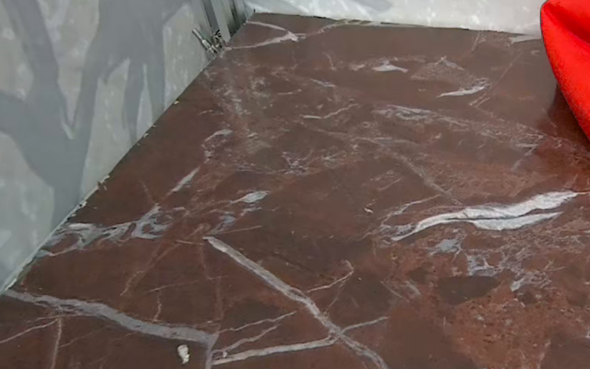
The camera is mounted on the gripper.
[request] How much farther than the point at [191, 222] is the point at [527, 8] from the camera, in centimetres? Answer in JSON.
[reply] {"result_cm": 11.5}
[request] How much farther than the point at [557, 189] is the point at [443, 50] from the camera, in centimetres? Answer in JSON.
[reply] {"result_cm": 11.8}
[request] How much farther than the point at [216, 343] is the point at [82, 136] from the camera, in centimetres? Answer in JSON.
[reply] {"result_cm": 17.3}
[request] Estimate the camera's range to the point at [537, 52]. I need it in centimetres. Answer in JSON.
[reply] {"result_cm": 34.6}
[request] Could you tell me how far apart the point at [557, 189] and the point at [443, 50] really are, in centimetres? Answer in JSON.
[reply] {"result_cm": 15.2}
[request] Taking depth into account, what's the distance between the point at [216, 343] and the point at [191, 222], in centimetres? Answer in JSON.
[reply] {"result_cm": 7.5}
